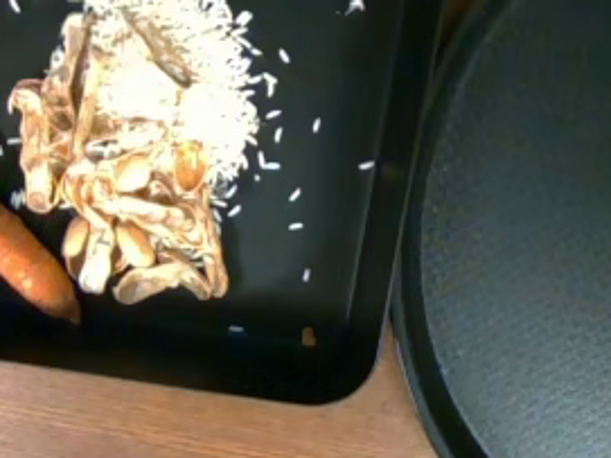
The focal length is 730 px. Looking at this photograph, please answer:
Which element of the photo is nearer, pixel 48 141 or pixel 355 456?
pixel 48 141

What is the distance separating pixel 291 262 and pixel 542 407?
131 millimetres

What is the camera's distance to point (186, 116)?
298 mm

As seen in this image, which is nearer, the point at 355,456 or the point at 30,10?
the point at 30,10

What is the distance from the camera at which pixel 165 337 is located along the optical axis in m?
0.320

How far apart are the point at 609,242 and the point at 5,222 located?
0.251 meters

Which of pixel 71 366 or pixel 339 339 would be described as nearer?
pixel 71 366

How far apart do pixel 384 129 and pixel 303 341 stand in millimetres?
98

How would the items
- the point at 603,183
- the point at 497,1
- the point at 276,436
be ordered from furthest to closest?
1. the point at 276,436
2. the point at 603,183
3. the point at 497,1

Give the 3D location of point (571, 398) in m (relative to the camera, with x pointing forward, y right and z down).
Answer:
(0.327, 0.120, 0.076)

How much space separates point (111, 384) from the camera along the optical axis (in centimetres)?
33.1

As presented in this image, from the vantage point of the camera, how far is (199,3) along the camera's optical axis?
29.3 centimetres

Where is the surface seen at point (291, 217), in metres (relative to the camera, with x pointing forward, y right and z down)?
(0.311, -0.005, -0.005)

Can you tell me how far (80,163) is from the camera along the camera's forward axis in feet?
0.976

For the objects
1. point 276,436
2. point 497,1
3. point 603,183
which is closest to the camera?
point 497,1

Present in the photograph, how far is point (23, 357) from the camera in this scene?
11.27 inches

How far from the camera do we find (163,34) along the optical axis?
0.294 m

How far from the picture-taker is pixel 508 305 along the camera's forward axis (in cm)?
31.8

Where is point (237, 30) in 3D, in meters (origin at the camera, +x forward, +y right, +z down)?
(0.295, -0.027, -0.080)

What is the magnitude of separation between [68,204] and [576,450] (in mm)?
249

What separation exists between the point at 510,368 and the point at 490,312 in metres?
0.028

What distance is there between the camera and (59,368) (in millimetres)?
283

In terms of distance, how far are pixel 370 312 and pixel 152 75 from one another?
0.430 feet
